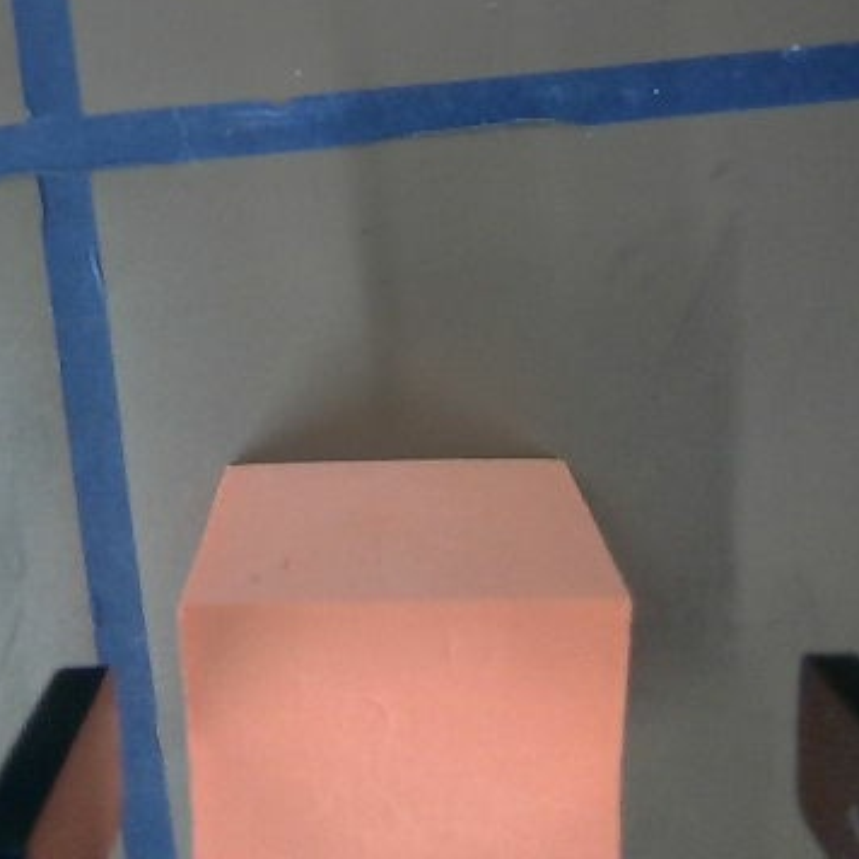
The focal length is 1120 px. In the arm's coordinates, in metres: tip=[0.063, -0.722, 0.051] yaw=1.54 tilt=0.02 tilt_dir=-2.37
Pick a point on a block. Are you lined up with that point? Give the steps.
Block: pixel (406, 628)
Going straight down, the gripper lands at: (450, 687)
Error right in the picture ≈ -0.006 m
Error up in the picture ≈ 0.013 m
Picture right, in the arm's axes = (cos(yaw), sin(yaw)) = (cos(1.54), sin(1.54)) = (0.031, 1.000)
Picture up, in the arm's axes = (-sin(yaw), cos(yaw)) = (-1.000, 0.031)
Move = error right × picture right + error up × picture up = -0.006 × (0.031, 1.000) + 0.013 × (-1.000, 0.031) = (-0.013, -0.006) m
New position = tip + move = (0.063, -0.722) + (-0.013, -0.006) = (0.050, -0.728) m
Length of the move = √((-0.013)² + (-0.006)²) = 0.014 m
Lined up (within 0.02 m)? 0.014 < 0.02, so yes
